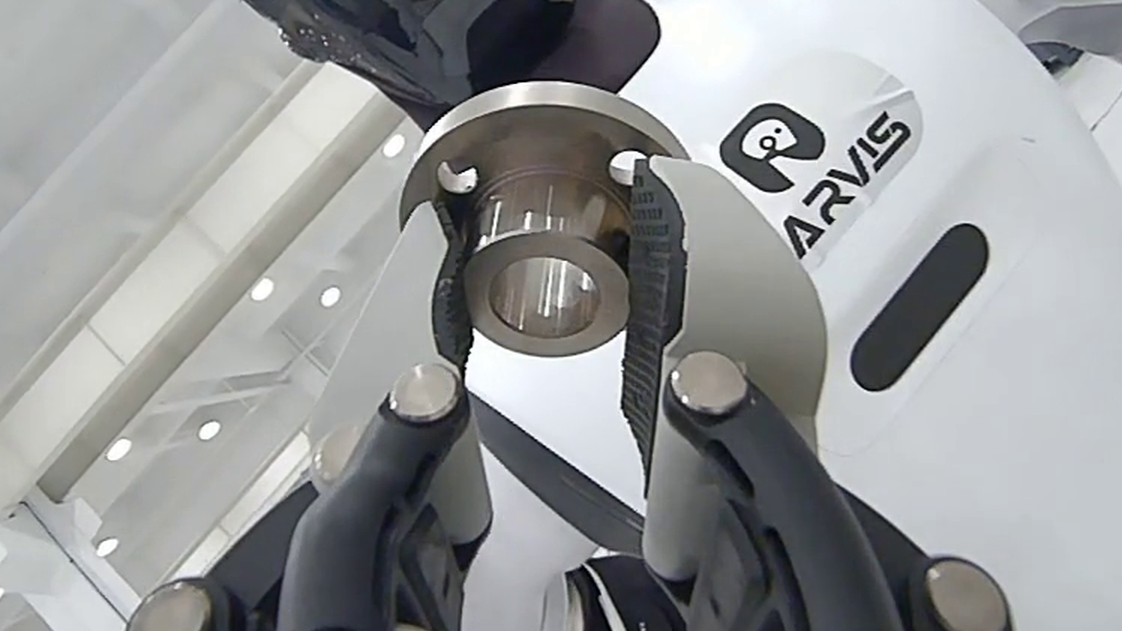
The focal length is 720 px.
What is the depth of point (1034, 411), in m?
0.253
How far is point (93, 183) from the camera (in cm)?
437.8
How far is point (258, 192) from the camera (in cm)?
456.2
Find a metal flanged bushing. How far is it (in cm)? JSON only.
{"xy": [524, 162], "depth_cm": 12.9}
